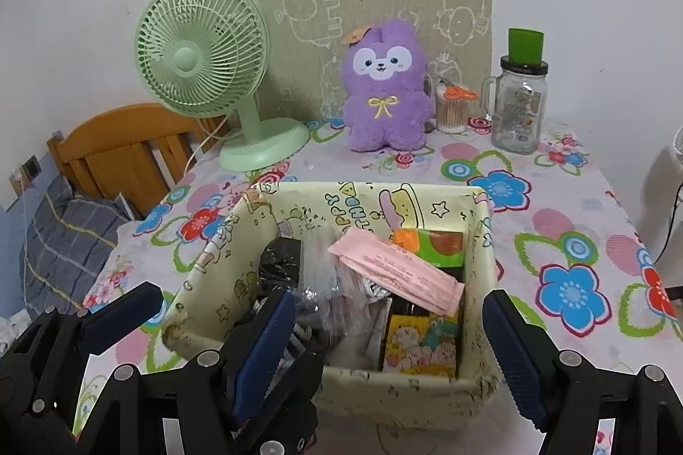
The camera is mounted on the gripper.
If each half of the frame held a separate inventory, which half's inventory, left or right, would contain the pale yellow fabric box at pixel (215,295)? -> left
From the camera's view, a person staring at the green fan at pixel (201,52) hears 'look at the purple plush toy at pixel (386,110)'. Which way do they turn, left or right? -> right
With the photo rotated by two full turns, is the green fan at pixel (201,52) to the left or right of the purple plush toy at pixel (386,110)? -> left
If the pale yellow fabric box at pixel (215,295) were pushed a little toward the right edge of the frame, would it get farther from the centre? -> no
